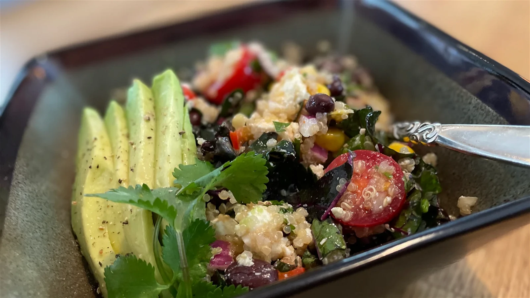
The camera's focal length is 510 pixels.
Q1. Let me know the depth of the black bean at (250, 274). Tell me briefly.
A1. The camera is 14.0 cm from the black bean at (250, 274).

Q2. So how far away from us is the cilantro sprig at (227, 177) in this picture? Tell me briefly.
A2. Estimated at 14.9 cm.

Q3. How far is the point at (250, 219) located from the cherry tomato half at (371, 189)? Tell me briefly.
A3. Best guess: 3.8 cm.

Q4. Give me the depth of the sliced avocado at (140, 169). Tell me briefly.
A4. About 16.3 cm.

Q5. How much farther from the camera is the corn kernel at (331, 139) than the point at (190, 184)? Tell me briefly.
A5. The gap is 2.4 cm.

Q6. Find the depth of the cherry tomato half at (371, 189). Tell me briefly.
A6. About 15.3 cm from the camera.

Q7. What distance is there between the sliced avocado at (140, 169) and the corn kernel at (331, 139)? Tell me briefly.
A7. I'd say 6.4 cm.

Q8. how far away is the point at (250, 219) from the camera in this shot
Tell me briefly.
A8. 14.8 cm.

